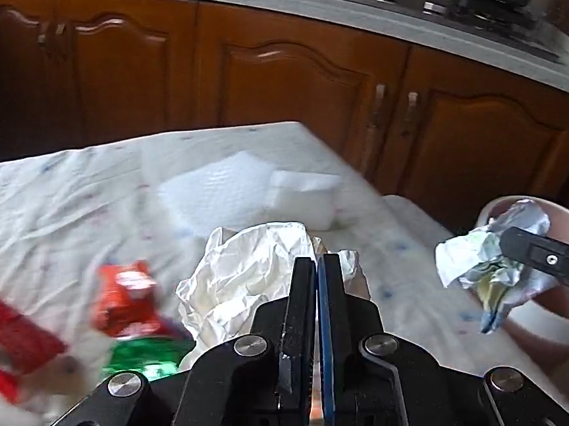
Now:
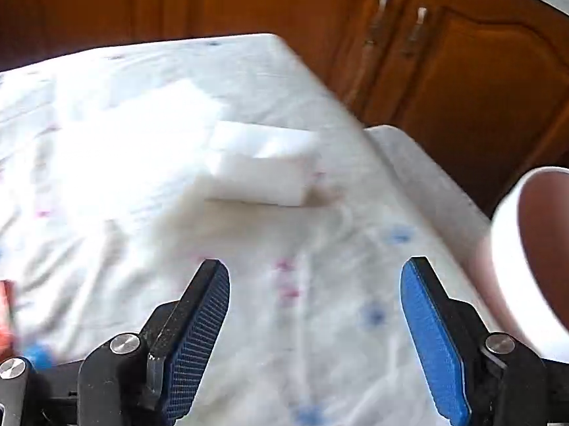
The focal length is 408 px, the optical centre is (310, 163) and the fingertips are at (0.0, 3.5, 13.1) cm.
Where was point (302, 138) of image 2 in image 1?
[331, 178]
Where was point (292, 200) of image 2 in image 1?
[322, 226]
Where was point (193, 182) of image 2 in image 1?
[258, 212]
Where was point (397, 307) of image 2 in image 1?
[401, 289]
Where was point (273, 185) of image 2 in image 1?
[311, 212]
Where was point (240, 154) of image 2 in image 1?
[290, 189]
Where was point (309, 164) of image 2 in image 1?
[334, 199]
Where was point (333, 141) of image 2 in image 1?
[348, 189]
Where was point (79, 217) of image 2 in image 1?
[176, 240]
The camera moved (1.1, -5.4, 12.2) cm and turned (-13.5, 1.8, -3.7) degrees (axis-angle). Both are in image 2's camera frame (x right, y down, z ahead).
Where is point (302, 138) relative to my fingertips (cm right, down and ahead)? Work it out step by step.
Match in image 1: (331, 178)
Lens distortion: small
With the camera's turn undone = (331, 178) rotated by (13.5, -1.8, 3.7) degrees = (321, 82)
Disparity in y = 82 - 138 = -56 px
Pixels from centre = 82 - 163 = -81 px
Depth = (focal length * move down - pixels from centre * move ahead) / disparity = (408 * (-5.4) - (-81) * 12.2) / (-56) = (-2203.2 - (-988.2)) / (-56) = -1215 / (-56) = 21.7 cm
Right of the camera = (x - centre x) * depth / focal length = (302 - 310) * 21.7 / 408 = -0.4 cm
Down from the camera = (y - centre y) * depth / focal length = (138 - 163) * 21.7 / 408 = -1.3 cm
From the fingertips = (right, down, depth) - fingertips = (-0.4, -1.3, 21.7) - (0.0, 3.5, 13.1) = (-0.4, -4.8, 8.6) cm
Between the fingers? no
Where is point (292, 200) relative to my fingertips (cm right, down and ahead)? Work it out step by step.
Match in image 1: (322, 226)
Lens distortion: small
With the camera's turn undone = (322, 226) rotated by (13.5, -1.8, 3.7) degrees = (308, 130)
Disparity in y = 130 - 200 = -70 px
Pixels from centre = 130 - 163 = -33 px
Depth = (focal length * move down - pixels from centre * move ahead) / disparity = (408 * (-5.4) - (-33) * 12.2) / (-70) = (-2203.2 - (-402.6)) / (-70) = -1800.6 / (-70) = 25.7 cm
Right of the camera = (x - centre x) * depth / focal length = (292 - 310) * 25.7 / 408 = -1.1 cm
Down from the camera = (y - centre y) * depth / focal length = (200 - 163) * 25.7 / 408 = 2.3 cm
From the fingertips = (right, down, depth) - fingertips = (-1.1, 2.3, 25.7) - (0.0, 3.5, 13.1) = (-1.1, -1.2, 12.6) cm
Between the fingers? no
